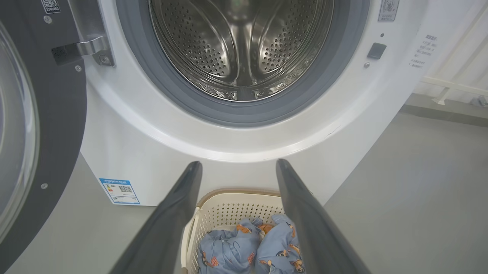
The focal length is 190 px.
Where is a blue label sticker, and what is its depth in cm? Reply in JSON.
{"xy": [119, 189], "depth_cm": 42.6}
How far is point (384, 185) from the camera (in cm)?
67.4
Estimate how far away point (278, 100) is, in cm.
33.6
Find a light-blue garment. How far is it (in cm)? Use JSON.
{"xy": [227, 250], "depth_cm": 35.8}
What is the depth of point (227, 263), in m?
0.352
